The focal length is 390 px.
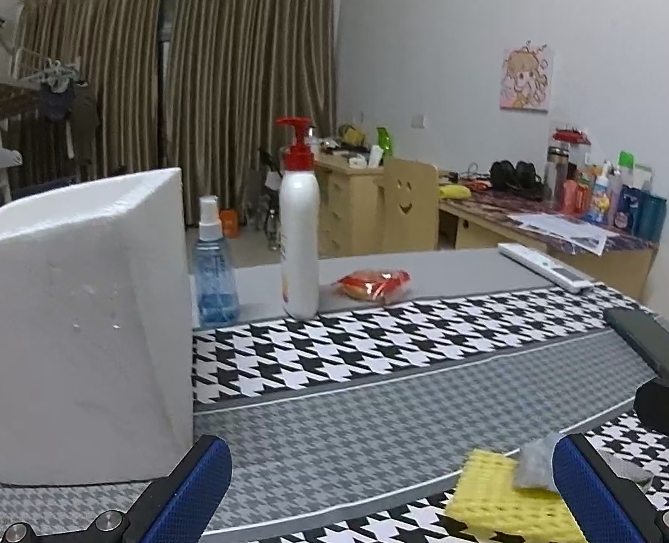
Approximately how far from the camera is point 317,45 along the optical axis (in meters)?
3.42

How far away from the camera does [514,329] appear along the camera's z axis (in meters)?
0.38

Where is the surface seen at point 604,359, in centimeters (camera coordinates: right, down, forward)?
(26.9, 8.3, 31.6)

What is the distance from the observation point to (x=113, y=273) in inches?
6.05

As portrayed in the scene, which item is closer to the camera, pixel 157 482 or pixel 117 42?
pixel 157 482

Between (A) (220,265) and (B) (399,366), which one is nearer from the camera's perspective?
(B) (399,366)

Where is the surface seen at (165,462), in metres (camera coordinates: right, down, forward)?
(-0.105, 0.108, 0.196)

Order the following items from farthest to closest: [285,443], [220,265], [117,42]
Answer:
1. [117,42]
2. [220,265]
3. [285,443]

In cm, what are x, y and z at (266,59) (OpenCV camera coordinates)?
(-71.0, -205.2, 333.9)

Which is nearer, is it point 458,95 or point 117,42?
point 458,95

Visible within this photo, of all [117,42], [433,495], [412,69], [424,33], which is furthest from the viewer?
[117,42]

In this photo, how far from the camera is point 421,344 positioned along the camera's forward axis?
13.83 inches

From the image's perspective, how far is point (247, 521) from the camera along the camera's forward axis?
17.7 cm

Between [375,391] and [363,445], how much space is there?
0.191 feet

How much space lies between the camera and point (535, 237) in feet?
2.49

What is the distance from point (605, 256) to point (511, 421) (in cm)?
75.2

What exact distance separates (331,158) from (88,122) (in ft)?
7.59

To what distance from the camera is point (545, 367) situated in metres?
0.31

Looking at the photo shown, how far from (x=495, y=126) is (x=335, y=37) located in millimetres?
2662

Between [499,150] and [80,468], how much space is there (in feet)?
5.94

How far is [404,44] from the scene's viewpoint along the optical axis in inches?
90.61

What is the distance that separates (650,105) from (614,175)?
28.7cm

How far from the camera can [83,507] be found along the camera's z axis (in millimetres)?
169
